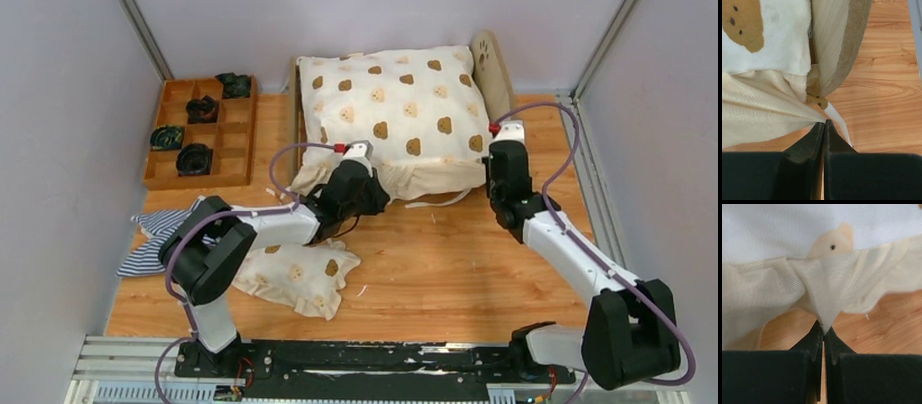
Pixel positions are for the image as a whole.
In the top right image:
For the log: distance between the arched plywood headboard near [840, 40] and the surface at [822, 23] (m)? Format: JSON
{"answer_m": 0.040}
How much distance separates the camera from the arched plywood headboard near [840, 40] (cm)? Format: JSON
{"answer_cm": 10.6}
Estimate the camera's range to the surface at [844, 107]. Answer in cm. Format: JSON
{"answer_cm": 29.6}
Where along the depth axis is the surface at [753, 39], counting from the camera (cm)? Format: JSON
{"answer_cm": 13.0}
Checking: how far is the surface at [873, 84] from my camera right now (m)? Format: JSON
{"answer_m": 0.314}
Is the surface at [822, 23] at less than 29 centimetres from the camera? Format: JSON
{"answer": true}
